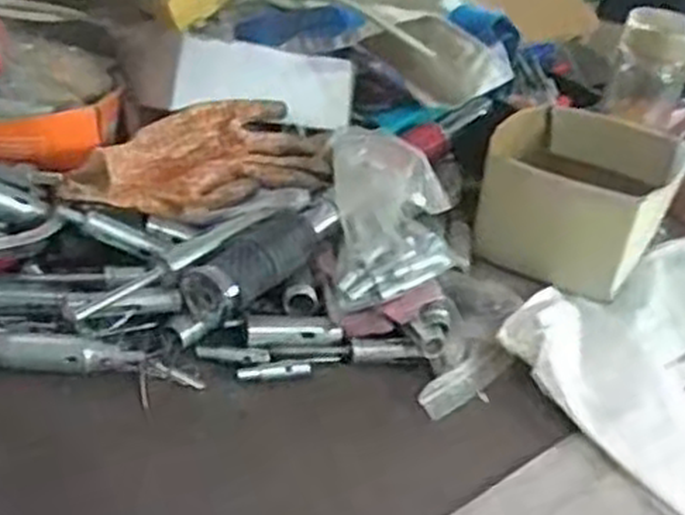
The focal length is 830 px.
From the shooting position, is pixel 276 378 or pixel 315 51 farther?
pixel 315 51

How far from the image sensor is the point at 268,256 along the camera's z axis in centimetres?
58.6

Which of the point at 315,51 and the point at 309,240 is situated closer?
the point at 309,240

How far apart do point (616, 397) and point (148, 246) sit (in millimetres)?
343

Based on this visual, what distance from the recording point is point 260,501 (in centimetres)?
49.0

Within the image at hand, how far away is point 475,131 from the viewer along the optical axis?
2.625ft

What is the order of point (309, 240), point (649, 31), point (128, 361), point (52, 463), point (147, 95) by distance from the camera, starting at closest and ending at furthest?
point (52, 463)
point (128, 361)
point (309, 240)
point (147, 95)
point (649, 31)

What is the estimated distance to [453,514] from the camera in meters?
0.501

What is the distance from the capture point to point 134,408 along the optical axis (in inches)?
20.23

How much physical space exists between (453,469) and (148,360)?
0.685 feet

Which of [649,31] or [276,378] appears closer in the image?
[276,378]

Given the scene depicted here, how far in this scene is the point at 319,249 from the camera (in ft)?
2.085

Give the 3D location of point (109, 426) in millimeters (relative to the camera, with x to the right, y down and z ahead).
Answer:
(-143, 104, 499)

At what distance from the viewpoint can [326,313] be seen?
599 millimetres

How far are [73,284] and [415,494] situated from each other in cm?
26.5

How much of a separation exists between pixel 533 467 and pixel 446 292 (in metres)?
0.153

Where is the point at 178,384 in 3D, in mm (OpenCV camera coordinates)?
(-109, 84, 543)

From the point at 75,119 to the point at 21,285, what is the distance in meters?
0.124

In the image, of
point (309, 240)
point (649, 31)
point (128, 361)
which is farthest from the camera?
point (649, 31)

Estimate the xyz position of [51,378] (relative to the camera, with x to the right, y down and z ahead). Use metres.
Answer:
(-0.188, 0.079, 0.524)

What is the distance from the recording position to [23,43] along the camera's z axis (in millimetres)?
649

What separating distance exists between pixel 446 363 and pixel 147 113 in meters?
0.296

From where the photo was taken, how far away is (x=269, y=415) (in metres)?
0.546
